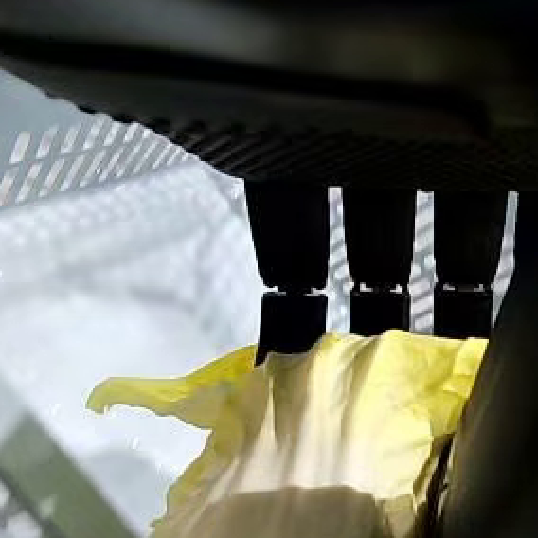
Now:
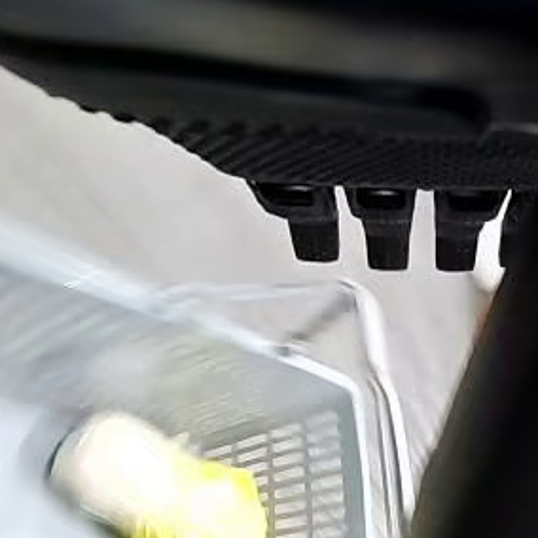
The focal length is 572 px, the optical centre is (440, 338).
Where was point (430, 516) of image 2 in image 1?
on the gripper
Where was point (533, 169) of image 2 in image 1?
on the gripper
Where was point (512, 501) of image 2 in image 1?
on the gripper
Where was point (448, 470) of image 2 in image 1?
on the gripper
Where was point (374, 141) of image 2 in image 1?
on the gripper
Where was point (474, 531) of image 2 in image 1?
on the gripper
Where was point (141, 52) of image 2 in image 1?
on the gripper
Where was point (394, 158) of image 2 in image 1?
on the gripper
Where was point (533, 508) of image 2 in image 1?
on the gripper
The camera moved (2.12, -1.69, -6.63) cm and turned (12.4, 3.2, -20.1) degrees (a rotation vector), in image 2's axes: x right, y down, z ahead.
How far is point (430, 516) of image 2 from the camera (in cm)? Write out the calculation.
In image 1: it moves with the camera, so can't triangulate
Depth by eye ≈ 7.9 cm
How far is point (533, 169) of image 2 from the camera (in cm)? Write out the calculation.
In image 1: it moves with the camera, so can't triangulate
Depth by eye ≈ 8.0 cm
